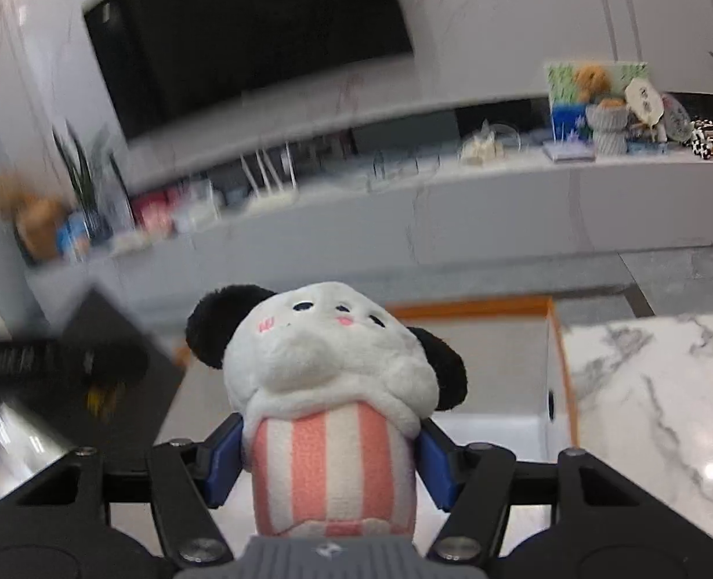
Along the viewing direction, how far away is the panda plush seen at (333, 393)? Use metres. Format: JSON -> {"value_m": 0.109}
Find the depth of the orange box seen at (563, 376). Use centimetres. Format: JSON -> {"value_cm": 21.5}
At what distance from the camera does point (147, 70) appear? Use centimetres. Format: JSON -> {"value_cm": 138.3}
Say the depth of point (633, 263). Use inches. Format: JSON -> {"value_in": 46.5}
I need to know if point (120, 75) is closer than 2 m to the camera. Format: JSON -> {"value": true}
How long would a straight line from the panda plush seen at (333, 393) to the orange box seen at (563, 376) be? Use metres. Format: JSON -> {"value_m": 0.160}
